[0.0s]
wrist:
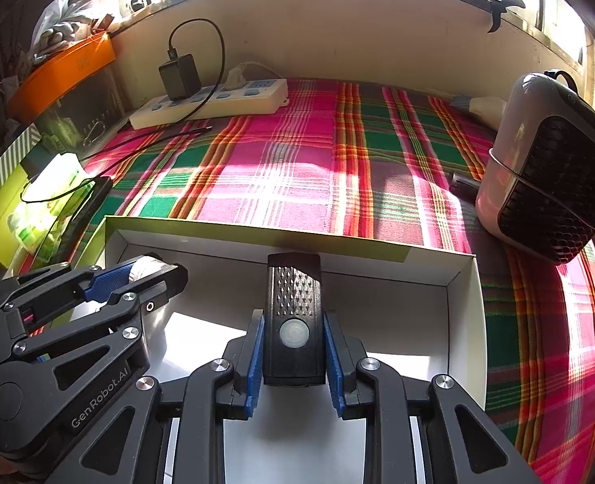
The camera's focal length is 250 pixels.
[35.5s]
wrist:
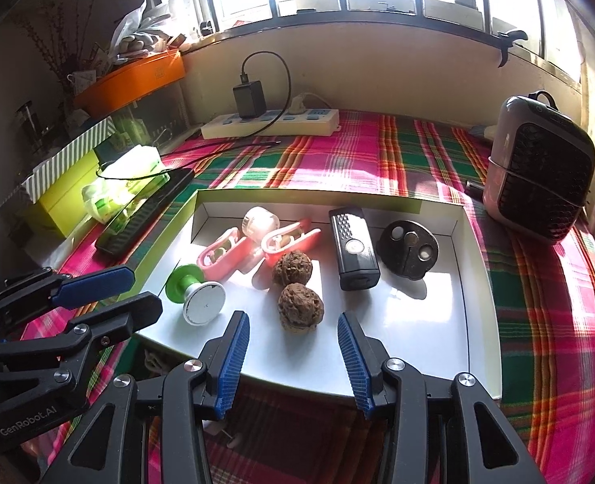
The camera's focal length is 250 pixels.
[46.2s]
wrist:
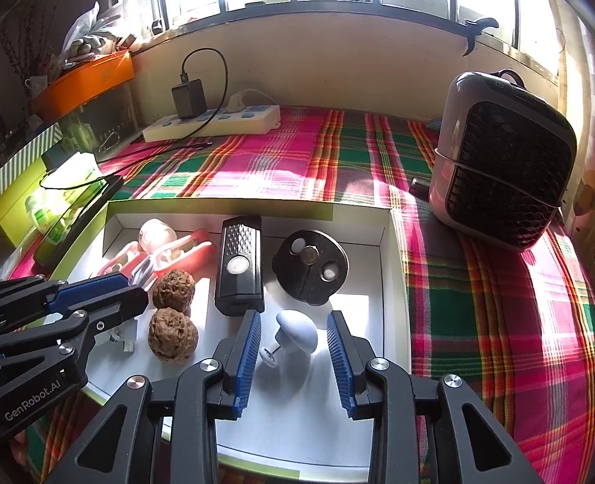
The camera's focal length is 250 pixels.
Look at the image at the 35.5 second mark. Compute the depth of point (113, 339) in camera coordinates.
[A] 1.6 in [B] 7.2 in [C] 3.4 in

C

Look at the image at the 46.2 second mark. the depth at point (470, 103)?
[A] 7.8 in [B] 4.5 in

B

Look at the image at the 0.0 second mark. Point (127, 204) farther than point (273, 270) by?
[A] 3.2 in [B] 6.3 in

A

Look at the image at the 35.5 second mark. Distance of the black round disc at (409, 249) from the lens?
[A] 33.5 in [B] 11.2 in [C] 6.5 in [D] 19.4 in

C

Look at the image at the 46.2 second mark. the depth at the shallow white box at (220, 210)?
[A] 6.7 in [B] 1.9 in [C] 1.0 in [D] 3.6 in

A

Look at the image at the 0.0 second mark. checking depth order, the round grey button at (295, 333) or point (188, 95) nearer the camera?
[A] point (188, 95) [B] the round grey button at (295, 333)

B

